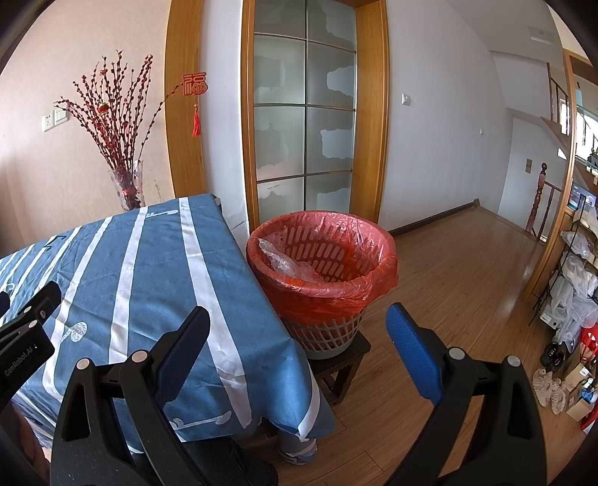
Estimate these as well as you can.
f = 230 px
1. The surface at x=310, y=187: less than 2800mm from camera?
Yes
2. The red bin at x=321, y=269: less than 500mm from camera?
No
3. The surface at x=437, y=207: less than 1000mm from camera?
No
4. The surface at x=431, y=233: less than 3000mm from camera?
Yes
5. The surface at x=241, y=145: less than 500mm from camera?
No
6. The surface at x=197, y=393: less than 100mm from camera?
No
